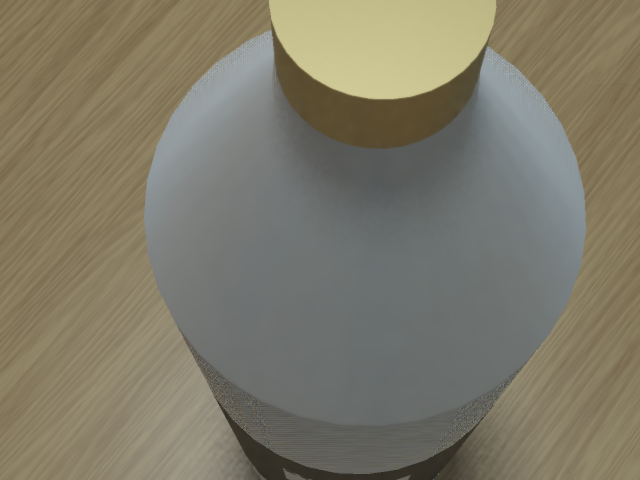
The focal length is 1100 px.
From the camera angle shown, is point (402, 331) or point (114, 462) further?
point (114, 462)

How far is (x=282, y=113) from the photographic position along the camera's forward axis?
6.44 inches

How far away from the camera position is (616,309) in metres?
0.452

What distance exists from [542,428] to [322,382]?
0.259 meters

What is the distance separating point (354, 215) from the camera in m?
0.170

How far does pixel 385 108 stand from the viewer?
143 mm

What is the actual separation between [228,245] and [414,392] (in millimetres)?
44

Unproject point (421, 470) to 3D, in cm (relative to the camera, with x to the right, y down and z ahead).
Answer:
(2.8, 6.4, 30.4)

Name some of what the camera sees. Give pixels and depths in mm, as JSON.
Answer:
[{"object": "bottle", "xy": [363, 233], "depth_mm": 172}]

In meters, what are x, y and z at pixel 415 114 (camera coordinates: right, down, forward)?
(0.013, -0.017, 0.146)

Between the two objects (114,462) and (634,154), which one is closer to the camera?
(114,462)

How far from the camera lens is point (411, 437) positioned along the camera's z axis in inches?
8.94

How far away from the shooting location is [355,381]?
0.197m

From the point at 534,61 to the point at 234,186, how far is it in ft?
1.091

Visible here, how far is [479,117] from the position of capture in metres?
0.169

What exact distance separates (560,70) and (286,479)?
244 millimetres

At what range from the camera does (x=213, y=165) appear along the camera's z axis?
18.9 cm

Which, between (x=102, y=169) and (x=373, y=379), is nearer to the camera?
(x=373, y=379)
